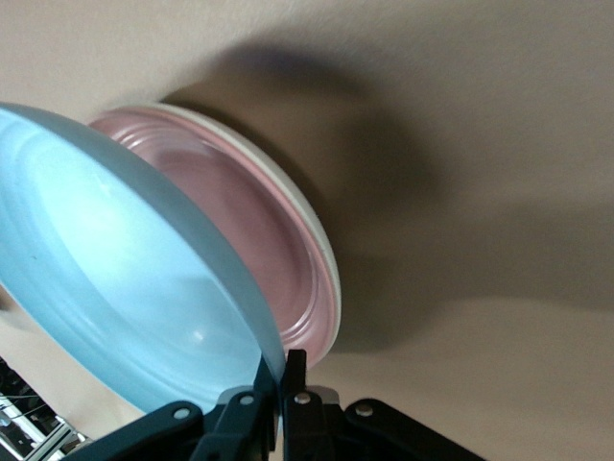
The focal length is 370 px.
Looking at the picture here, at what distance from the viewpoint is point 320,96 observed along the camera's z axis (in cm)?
16.8

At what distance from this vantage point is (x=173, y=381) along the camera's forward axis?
0.758 ft

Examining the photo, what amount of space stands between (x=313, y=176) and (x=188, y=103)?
8.1cm

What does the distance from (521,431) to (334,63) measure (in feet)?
0.79

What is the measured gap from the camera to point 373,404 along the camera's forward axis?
0.11 m

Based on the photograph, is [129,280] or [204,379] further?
[204,379]

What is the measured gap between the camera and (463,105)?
0.15 meters

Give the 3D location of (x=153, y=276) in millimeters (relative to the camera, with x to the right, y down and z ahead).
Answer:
(-80, 23, 190)

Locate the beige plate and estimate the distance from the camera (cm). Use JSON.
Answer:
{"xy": [320, 253], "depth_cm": 16.7}

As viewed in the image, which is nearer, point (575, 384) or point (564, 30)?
point (564, 30)

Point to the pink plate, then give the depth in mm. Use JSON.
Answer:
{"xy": [251, 238], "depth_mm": 201}

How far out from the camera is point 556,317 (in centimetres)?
17.6

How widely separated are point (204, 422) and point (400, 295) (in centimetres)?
13.2

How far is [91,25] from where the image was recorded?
203 mm

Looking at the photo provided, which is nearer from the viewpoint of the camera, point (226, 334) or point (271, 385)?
point (271, 385)

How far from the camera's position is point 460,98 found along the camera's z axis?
14.5 cm

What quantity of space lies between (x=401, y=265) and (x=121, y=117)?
0.520 ft

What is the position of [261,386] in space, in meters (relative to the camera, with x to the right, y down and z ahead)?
(-0.017, 0.053, 0.128)

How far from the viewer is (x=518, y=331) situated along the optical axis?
0.19 metres
